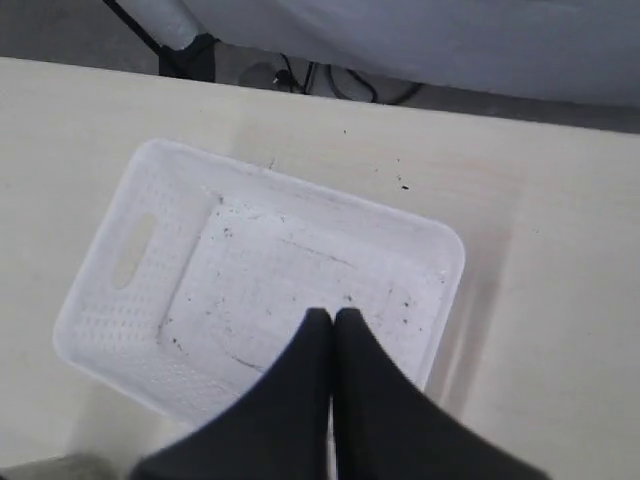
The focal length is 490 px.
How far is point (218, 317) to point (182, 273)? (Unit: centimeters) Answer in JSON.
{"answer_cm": 5}
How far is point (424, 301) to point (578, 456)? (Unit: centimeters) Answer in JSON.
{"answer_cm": 12}
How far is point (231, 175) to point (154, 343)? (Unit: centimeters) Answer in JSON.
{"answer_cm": 15}
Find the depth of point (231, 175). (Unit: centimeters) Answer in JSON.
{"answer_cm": 32}
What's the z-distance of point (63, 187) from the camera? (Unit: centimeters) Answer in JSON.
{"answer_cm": 45}
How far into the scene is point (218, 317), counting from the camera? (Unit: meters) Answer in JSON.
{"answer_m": 0.37}
